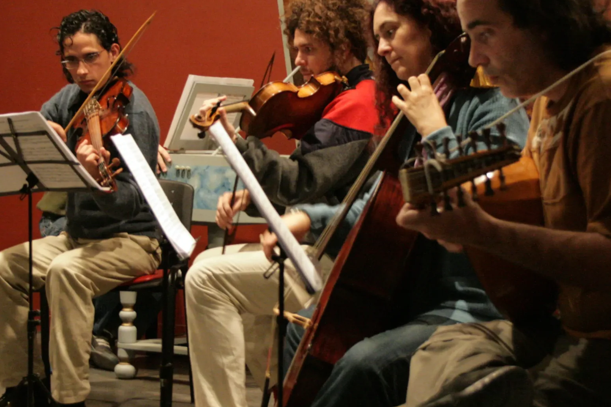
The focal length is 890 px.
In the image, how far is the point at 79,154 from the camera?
9.58 ft

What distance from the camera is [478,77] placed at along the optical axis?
210 cm

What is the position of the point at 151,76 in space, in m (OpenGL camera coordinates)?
(-0.77, 0.63, -4.40)

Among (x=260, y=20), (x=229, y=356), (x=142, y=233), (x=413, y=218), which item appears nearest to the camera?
(x=413, y=218)

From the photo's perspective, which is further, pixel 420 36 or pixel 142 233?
pixel 142 233

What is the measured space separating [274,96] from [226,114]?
354 mm

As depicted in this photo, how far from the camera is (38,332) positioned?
4196 millimetres

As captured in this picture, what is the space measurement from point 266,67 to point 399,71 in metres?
2.00

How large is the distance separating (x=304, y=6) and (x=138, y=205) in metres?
0.94

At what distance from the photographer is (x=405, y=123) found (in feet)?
6.78

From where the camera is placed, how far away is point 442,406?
4.46 feet

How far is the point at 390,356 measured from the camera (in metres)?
1.93

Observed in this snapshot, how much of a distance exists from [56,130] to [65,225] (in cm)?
50

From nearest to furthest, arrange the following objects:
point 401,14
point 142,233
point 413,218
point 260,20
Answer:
point 413,218
point 401,14
point 142,233
point 260,20

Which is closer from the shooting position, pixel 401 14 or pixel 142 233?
pixel 401 14

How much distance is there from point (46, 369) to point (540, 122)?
2125 mm

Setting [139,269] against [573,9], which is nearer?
[573,9]

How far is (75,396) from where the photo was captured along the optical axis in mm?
2939

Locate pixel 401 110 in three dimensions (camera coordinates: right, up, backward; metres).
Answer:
(0.21, 0.21, -1.97)

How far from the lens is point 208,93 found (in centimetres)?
350

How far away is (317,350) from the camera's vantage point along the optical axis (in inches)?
81.1

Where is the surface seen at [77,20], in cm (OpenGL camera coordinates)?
(-83, 67, -321)

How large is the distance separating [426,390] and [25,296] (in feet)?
6.41
